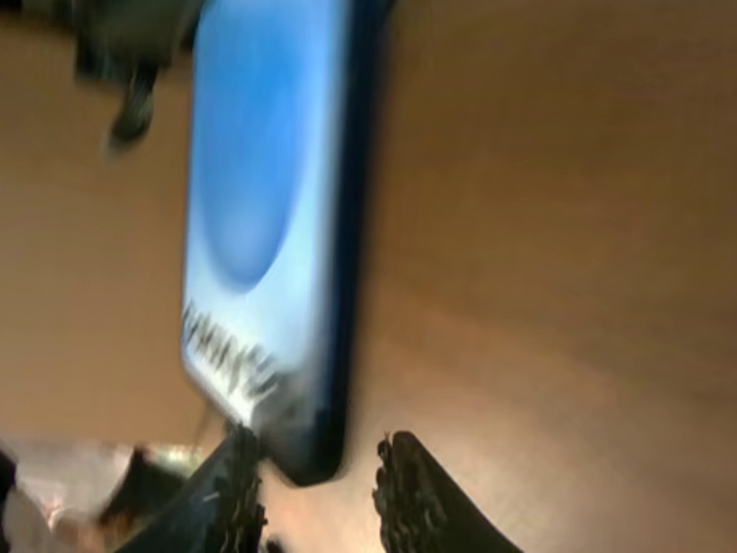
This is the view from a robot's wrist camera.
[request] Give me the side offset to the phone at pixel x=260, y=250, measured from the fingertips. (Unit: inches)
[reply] 0.5 inches to the left
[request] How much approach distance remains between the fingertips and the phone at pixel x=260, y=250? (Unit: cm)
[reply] 1.7 centimetres
